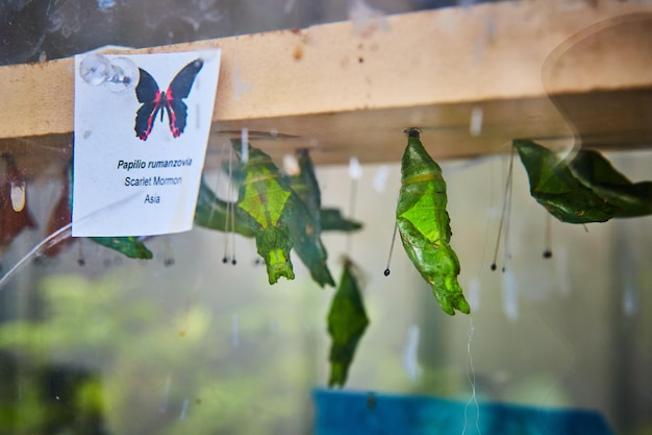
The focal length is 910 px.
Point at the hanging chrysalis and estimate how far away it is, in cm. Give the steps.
Location: (427, 224)
Endpoints: (408, 130), (450, 314)
Span in the image = √((450 − 408)² + (314 − 130)²) = 189 px
True span ≈ 4.0 cm
Distance from the camera = focal length × true span / span in the image = 910 × 4.0 / 189 = 19.3 cm
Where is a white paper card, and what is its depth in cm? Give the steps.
Location: (149, 161)
Endpoints: (103, 236), (184, 52)
Span in the image = √((184 − 103)² + (236 − 52)²) = 201 px
True span ≈ 4.3 cm
Distance from the camera = focal length × true span / span in the image = 910 × 4.3 / 201 = 19.5 cm
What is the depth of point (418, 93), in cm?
18.6
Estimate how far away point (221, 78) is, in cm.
19.8
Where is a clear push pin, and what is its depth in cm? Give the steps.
Location: (109, 72)
Endpoints: (79, 66), (138, 78)
Span in the image = √((138 − 79)² + (78 − 66)²) = 60 px
True span ≈ 1.3 cm
Distance from the camera = focal length × true span / span in the image = 910 × 1.3 / 60 = 19.7 cm
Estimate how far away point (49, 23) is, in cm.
20.9
